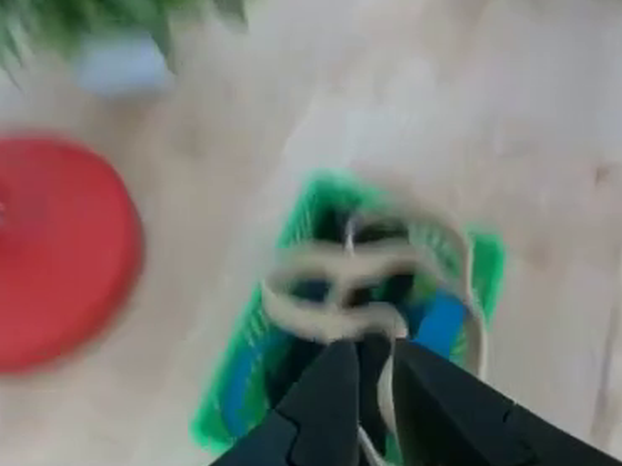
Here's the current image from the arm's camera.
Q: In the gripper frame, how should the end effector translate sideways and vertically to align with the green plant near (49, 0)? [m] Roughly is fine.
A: left by 0.14 metres, up by 0.08 metres
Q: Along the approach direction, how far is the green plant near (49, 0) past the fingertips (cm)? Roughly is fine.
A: 19 centimetres
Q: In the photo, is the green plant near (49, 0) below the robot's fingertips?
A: no
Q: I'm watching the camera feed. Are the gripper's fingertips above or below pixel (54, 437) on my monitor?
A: above
